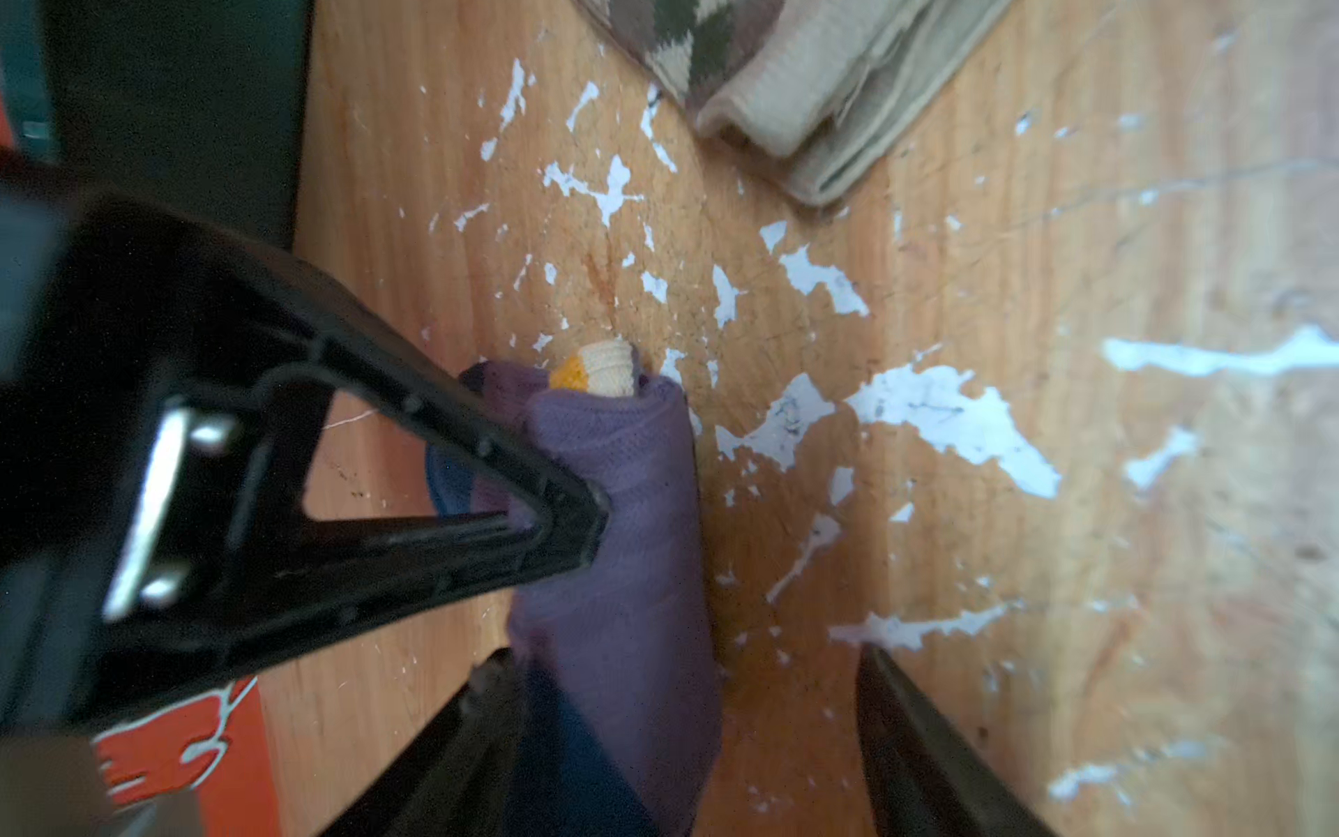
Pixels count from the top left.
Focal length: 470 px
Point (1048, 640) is 0 cm above the tabletop.
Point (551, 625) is 4 cm above the tabletop.
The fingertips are 4 cm off the tabletop.
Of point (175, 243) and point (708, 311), point (708, 311) is lower.
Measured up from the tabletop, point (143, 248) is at 9 cm.
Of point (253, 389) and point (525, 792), point (525, 792) is lower.
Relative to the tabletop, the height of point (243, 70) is 3 cm.
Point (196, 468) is 9 cm above the tabletop.
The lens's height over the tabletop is 11 cm.
